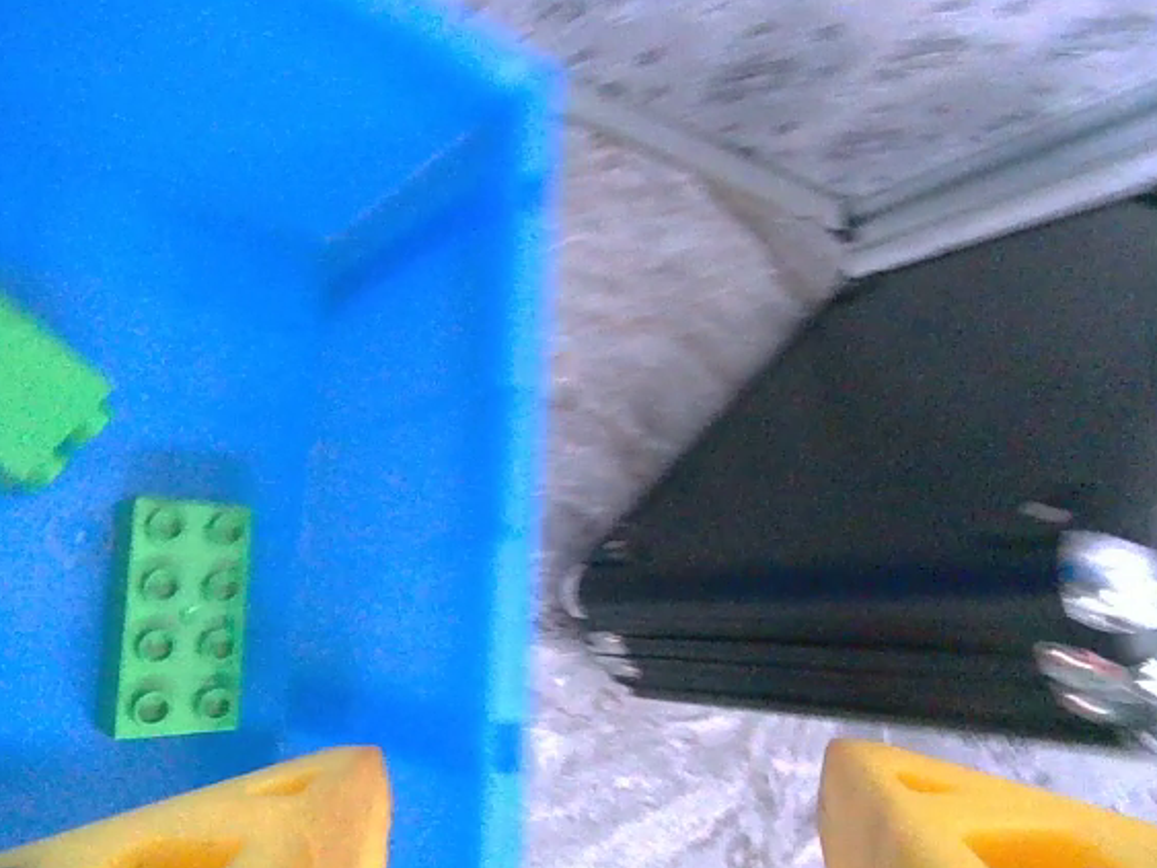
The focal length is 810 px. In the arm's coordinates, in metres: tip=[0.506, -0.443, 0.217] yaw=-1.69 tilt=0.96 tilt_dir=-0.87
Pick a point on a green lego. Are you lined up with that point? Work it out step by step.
Green lego: pixel (179, 636)
Where the gripper would land if lowered vertically: (162, 705)
Error right in the image ~ 0.003 m
Error up in the image ~ 0.018 m
Image right, in the arm's axes = (cos(yaw), sin(yaw)) = (cos(-1.69), sin(-1.69)) = (-0.119, -0.993)
Image up, in the arm's axes = (-sin(yaw), cos(yaw)) = (0.993, -0.119)
Move = error right * image right + error up * image up = 0.003 * (-0.119, -0.993) + 0.018 * (0.993, -0.119) = (0.018, -0.005) m
New position = tip + move = (0.506, -0.443) + (0.018, -0.005) = (0.524, -0.448) m
Distance to move = sqrt(0.018**2 + (-0.005)**2) = 0.019 m
Lined up (within 0.02 m)? 0.019 < 0.02, so yes
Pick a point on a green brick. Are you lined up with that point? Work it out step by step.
Green brick: pixel (11, 400)
Where the gripper would land if lowered vertically: (162, 705)
Error right in the image ~ -0.043 m
Error up in the image ~ 0.073 m
Image right, in the arm's axes = (cos(yaw), sin(yaw)) = (cos(-1.69), sin(-1.69)) = (-0.119, -0.993)
Image up, in the arm's axes = (-sin(yaw), cos(yaw)) = (0.993, -0.119)
Move = error right * image right + error up * image up = -0.043 * (-0.119, -0.993) + 0.073 * (0.993, -0.119) = (0.078, 0.034) m
New position = tip + move = (0.506, -0.443) + (0.078, 0.034) = (0.584, -0.409) m
Distance to move = sqrt(0.078**2 + 0.034**2) = 0.085 m
Lined up (within 0.02 m)? 0.085 >= 0.02, so no
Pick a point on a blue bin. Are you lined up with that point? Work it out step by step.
Blue bin: pixel (272, 200)
Where the gripper would land if lowered vertically: (162, 705)
Error right in the image ~ 0.018 m
Error up in the image ~ 0.154 m
Image right, in the arm's axes = (cos(yaw), sin(yaw)) = (cos(-1.69), sin(-1.69)) = (-0.119, -0.993)
Image up, in the arm's axes = (-sin(yaw), cos(yaw)) = (0.993, -0.119)
Move = error right * image right + error up * image up = 0.018 * (-0.119, -0.993) + 0.154 * (0.993, -0.119) = (0.151, -0.036) m
New position = tip + move = (0.506, -0.443) + (0.151, -0.036) = (0.657, -0.479) m
Distance to move = sqrt(0.151**2 + (-0.036)**2) = 0.155 m
Lined up (within 0.02 m)? 0.155 >= 0.02, so no
